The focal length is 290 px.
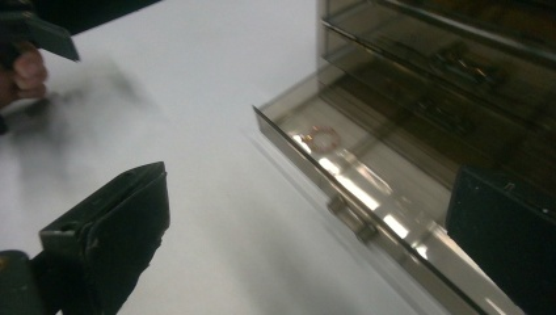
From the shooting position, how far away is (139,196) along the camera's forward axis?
6.8 cm

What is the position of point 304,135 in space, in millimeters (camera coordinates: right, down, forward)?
(23, -18, 244)

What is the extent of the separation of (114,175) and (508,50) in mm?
280

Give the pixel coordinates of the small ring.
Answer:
[324,138]

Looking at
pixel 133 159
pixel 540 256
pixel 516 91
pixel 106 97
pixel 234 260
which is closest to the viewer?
pixel 540 256

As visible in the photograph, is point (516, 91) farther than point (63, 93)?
No

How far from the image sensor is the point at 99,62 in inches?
14.19

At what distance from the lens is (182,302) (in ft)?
0.582

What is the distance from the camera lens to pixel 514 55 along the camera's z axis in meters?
0.129

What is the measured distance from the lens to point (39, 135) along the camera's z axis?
28.9 centimetres

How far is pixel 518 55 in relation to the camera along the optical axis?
0.420 feet

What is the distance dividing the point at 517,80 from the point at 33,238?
1.076ft

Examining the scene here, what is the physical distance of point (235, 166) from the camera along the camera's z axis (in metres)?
0.236

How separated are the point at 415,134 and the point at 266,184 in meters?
0.124

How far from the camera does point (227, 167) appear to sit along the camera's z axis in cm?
23.5

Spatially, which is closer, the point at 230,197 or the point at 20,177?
the point at 230,197

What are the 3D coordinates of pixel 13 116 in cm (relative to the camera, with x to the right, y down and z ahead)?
(-29.3, -4.6, 31.5)
